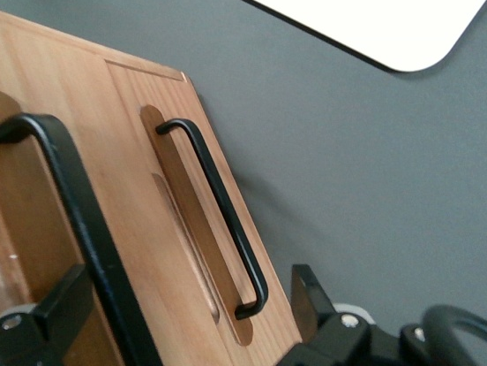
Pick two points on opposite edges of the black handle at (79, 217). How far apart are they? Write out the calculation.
Real span ≈ 11.0 cm
Opposite edges: (18, 114), (155, 345)
Span in the image = √((155 − 18)² + (345 − 114)²) = 269 px
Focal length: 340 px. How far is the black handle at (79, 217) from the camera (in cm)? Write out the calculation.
Distance from the camera = focal length × real span / span in the image = 340 × 11.0 / 269 = 13.9 cm
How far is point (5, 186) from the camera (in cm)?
14.6
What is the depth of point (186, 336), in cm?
20.5
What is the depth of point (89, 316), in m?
0.139
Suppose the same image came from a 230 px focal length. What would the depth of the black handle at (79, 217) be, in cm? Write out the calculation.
Distance from the camera = focal length × real span / span in the image = 230 × 11.0 / 269 = 9.4 cm
